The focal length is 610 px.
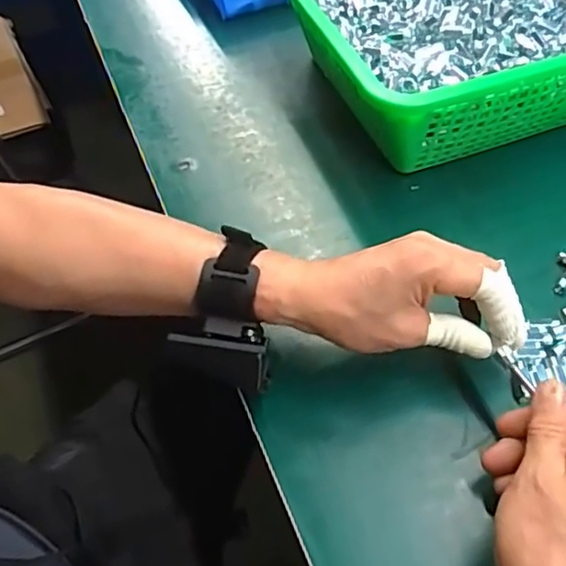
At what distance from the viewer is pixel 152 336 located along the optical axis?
138.2 centimetres

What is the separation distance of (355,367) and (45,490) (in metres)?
0.310

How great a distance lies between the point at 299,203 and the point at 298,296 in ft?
0.590

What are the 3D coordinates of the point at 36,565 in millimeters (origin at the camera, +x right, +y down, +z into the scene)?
(-173, 201, 485)

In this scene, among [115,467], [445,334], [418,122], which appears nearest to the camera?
[445,334]

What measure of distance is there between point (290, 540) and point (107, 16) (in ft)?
2.034

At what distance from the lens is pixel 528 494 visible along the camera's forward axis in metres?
0.301

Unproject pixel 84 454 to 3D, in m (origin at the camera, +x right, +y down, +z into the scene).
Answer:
(-0.177, 0.155, 0.605)

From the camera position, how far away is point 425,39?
1.709ft

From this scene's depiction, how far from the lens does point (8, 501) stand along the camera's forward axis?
1.869 ft

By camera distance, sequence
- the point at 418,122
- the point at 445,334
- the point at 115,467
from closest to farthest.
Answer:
the point at 445,334 → the point at 418,122 → the point at 115,467

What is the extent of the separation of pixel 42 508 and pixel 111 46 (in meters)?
0.483

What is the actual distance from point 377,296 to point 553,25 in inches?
13.72

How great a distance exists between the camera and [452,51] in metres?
0.506

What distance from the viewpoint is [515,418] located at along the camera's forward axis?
0.354m

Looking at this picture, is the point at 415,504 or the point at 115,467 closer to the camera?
the point at 415,504

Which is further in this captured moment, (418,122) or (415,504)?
(418,122)

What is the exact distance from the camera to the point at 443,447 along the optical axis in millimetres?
394

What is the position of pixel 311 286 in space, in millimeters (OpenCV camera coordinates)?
(19, 1, 371)

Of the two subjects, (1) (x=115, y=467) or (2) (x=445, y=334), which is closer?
(2) (x=445, y=334)

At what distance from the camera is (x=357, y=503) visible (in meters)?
0.379

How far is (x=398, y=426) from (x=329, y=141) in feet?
0.957

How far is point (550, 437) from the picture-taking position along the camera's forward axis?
0.316 metres
